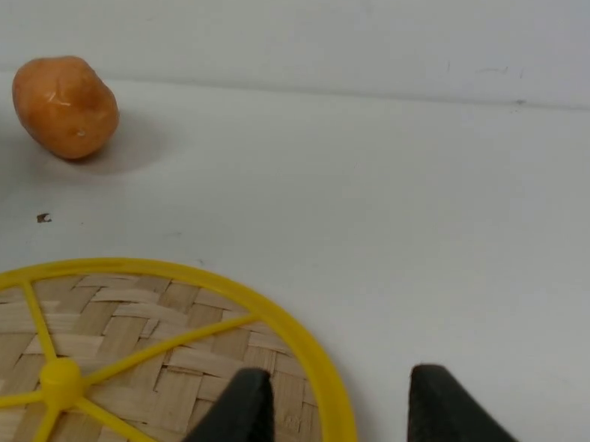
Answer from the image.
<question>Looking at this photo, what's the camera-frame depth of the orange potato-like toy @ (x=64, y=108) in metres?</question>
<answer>Approx. 0.424 m.</answer>
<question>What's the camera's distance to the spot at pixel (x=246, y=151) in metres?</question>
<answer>Approx. 0.482 m.</answer>
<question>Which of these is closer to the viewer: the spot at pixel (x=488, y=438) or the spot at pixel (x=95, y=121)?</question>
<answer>The spot at pixel (x=488, y=438).</answer>
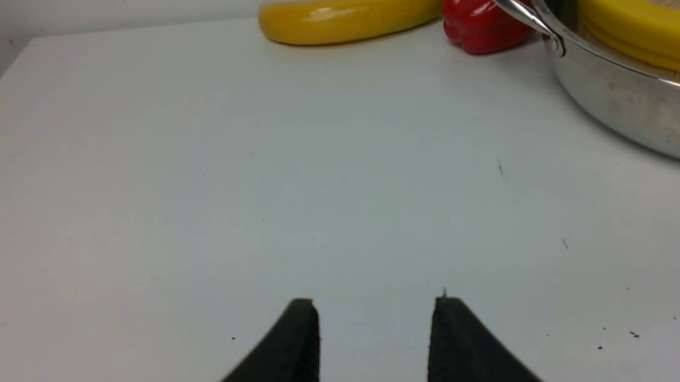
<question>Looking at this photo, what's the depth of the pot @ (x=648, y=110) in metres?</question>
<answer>Approx. 0.308 m.</answer>
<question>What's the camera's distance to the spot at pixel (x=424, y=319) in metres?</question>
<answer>Approx. 0.273 m.</answer>
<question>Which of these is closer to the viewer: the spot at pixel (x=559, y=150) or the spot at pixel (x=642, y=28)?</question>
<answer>The spot at pixel (x=642, y=28).</answer>
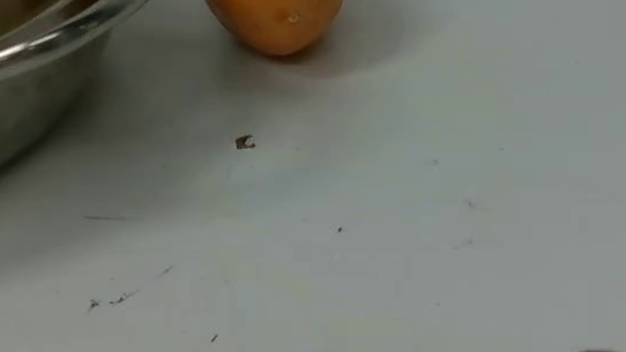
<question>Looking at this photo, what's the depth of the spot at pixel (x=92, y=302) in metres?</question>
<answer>Approx. 0.368 m.</answer>
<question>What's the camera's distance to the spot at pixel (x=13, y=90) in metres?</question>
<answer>Approx. 0.391 m.</answer>
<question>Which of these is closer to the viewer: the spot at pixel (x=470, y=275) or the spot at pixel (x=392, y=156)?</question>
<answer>The spot at pixel (x=470, y=275).</answer>
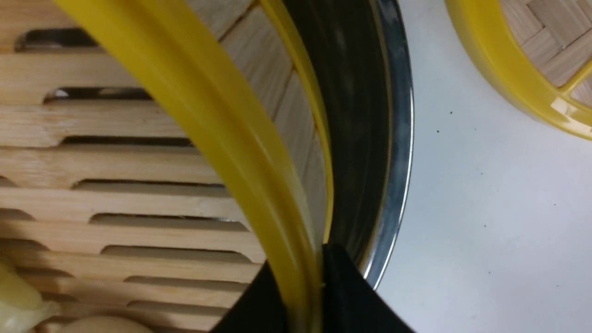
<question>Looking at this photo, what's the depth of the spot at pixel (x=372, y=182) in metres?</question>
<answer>Approx. 0.151 m.</answer>
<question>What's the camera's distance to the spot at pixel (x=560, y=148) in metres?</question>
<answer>Approx. 0.220 m.</answer>
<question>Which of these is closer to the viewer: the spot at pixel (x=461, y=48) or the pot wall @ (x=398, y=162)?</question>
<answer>The pot wall @ (x=398, y=162).</answer>
